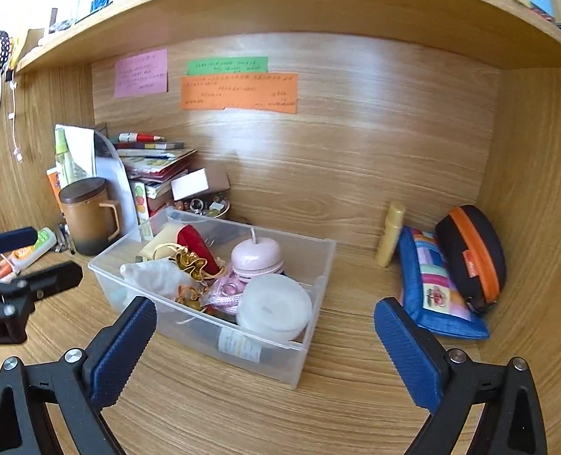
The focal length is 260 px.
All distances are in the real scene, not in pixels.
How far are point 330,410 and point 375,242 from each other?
301mm

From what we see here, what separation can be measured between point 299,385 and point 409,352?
0.625 ft

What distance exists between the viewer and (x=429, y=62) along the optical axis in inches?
10.85

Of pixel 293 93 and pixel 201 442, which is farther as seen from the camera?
pixel 293 93

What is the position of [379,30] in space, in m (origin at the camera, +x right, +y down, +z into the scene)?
(0.137, -0.261, 0.256)

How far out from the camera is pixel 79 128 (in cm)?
29.1

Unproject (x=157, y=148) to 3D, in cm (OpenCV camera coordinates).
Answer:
(-21.3, -13.8, 40.5)

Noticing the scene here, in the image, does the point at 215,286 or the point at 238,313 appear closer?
the point at 238,313

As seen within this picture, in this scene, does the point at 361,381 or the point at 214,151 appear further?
the point at 214,151

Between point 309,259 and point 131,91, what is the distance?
46.9cm

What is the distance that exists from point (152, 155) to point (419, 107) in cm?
43.0

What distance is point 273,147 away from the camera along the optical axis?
1.343 feet

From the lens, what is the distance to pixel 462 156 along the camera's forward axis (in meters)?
0.324

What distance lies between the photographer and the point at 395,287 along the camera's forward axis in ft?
1.170

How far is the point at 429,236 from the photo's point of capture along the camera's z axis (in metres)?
0.357

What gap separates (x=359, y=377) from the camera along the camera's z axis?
0.232 m

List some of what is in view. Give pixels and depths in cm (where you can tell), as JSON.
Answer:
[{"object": "black-orange pouch", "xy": [473, 255], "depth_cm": 24.3}, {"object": "yellow bottle", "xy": [391, 234], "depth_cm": 36.6}, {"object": "lidded brown mug", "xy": [87, 217], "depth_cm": 33.3}, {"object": "clear plastic bin", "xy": [268, 363]}, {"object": "white lidded tub", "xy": [274, 305], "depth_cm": 21.8}, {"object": "pink round gadget", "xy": [255, 257], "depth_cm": 28.8}]

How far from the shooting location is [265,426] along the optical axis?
183 millimetres
